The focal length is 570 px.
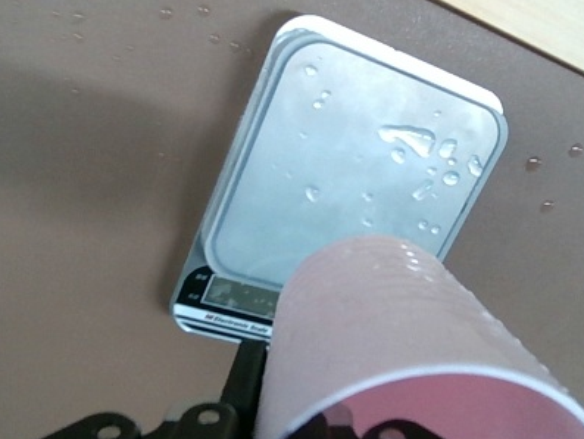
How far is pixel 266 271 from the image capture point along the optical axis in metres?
0.331

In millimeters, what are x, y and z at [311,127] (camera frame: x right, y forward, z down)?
(10, 297, -48)

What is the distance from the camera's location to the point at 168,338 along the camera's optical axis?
38.5 centimetres

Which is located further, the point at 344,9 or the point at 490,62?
the point at 490,62

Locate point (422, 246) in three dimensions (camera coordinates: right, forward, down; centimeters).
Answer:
(7.9, 34.2, 1.6)

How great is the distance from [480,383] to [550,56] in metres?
0.244

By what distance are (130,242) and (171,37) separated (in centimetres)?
12.6

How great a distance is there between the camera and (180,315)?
353mm

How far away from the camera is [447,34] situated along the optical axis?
32.6 centimetres

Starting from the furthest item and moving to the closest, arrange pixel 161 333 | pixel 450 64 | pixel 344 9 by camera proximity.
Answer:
pixel 161 333 → pixel 450 64 → pixel 344 9

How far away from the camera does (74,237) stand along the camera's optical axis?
0.342m

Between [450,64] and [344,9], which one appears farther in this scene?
[450,64]

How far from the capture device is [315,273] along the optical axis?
0.173 m

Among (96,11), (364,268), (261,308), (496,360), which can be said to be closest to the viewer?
(496,360)

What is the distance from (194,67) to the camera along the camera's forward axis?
0.310 metres

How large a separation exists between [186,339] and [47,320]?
3.43 inches

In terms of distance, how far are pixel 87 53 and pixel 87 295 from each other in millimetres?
149

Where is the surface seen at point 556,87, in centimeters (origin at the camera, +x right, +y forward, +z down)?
(16.9, 35.4, -8.4)

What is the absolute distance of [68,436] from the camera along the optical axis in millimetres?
116

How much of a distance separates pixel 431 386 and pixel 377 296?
2.41 inches

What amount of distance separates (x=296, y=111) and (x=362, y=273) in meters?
0.153

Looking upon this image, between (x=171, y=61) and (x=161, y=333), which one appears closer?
(x=171, y=61)

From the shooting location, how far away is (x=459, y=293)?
5.97 inches
